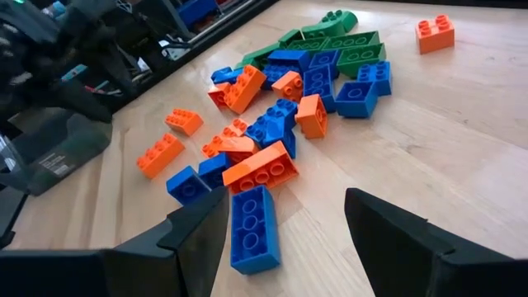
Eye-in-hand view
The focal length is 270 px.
1. Turning the camera which way, left or right, would fail to move the orange block near (160, 155) toward the centre of the frame?
Right
2. If the photo is cropped starting at the lower edge, would the blue block near (256, 251) be removed before the orange block near (160, 155)?
Yes
3. From the camera's view, which side of the gripper is the orange block near (160, 155) on, left or right?
Left
4. Which would a tape measure from the camera show a bigger reading for, the orange block near (160, 155) or the blue block near (256, 251)?
The orange block
